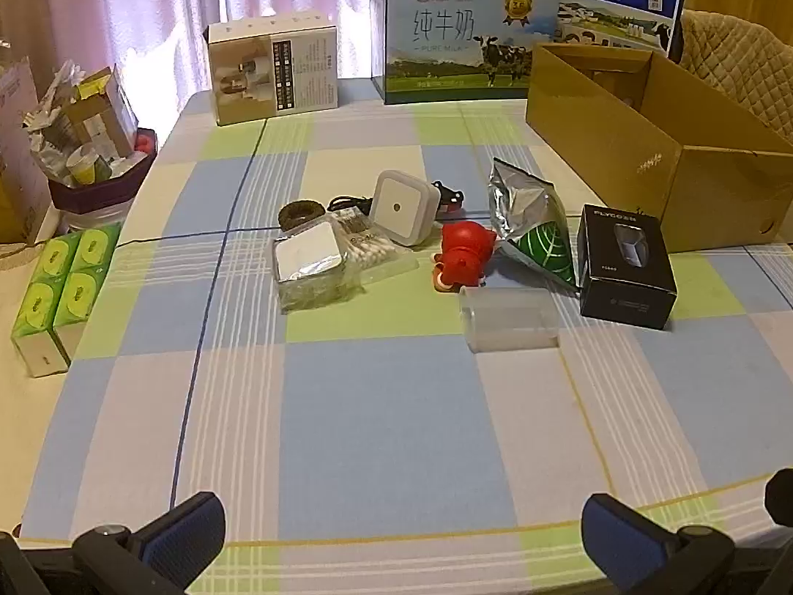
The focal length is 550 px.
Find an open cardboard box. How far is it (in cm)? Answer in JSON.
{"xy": [669, 147], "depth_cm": 45.1}
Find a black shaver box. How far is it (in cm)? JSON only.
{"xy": [625, 269], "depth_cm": 43.6}
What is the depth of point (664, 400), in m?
0.40
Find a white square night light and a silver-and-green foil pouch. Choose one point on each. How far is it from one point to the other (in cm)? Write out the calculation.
White square night light: at (401, 203), depth ≈ 50.9 cm
Silver-and-green foil pouch: at (530, 221), depth ≈ 48.4 cm
Gap across the image ≈ 12.1 cm
Depth gap = 50.9 - 48.4 = 2.5 cm
Distance = √(gap across the image² + depth gap²) = √(12.1² + 2.5²) = 12.4 cm
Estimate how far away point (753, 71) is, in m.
0.82
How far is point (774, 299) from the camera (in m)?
0.49
